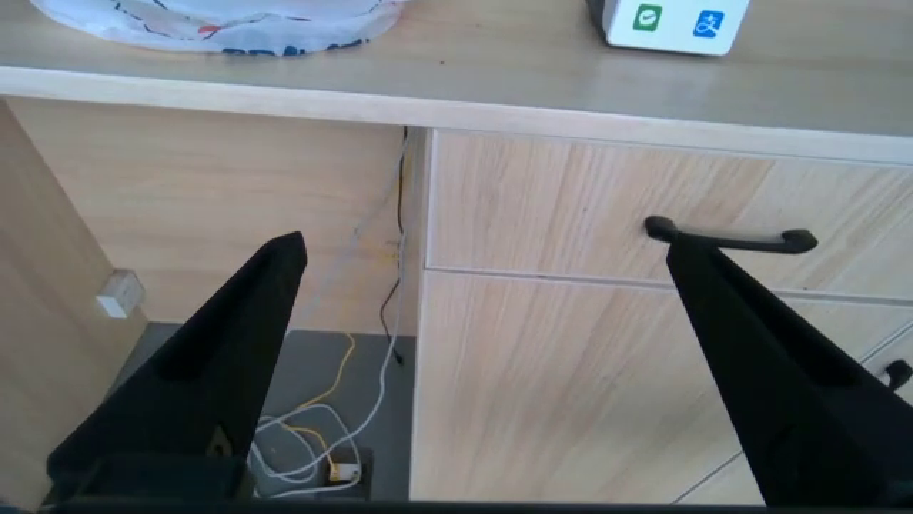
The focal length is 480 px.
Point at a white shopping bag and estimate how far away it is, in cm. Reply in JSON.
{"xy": [228, 22], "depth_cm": 29.4}
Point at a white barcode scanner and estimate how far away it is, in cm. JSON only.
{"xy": [671, 23], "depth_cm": 34.7}
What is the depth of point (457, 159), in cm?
31.4
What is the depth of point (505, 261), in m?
0.39
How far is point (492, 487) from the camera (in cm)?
75.2
